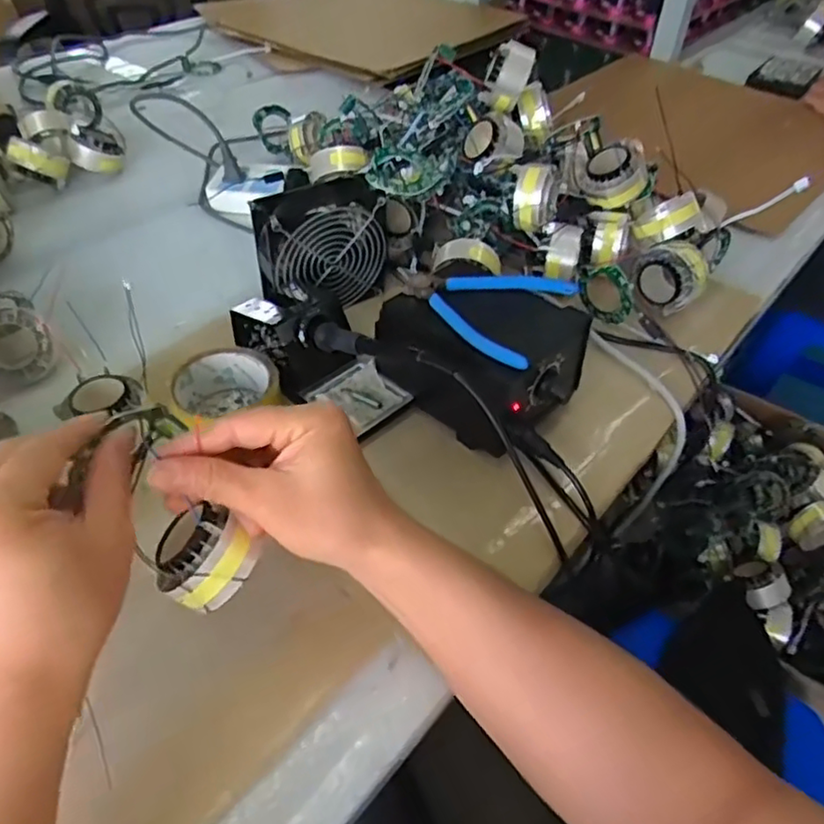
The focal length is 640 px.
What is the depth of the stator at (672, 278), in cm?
63.4
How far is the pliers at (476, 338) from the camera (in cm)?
50.0
